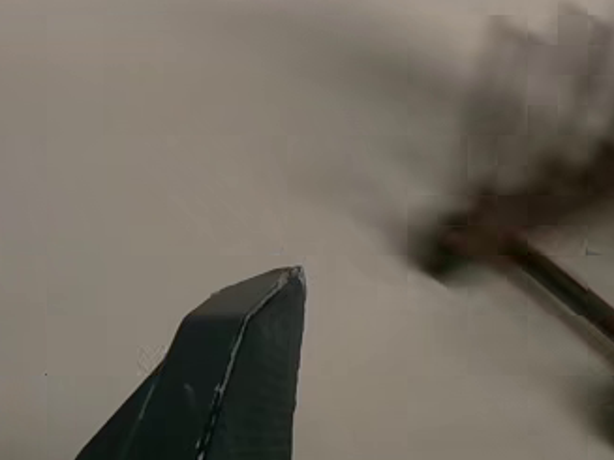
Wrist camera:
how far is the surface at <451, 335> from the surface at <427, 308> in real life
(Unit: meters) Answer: 0.014
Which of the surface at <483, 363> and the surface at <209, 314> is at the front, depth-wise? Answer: surface at <209, 314>
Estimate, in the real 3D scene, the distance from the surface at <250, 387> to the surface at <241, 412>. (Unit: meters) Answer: 0.004
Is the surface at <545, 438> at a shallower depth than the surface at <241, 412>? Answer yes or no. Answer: no
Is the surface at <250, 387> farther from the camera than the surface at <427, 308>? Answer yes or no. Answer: no
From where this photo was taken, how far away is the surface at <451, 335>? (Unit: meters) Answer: 0.250
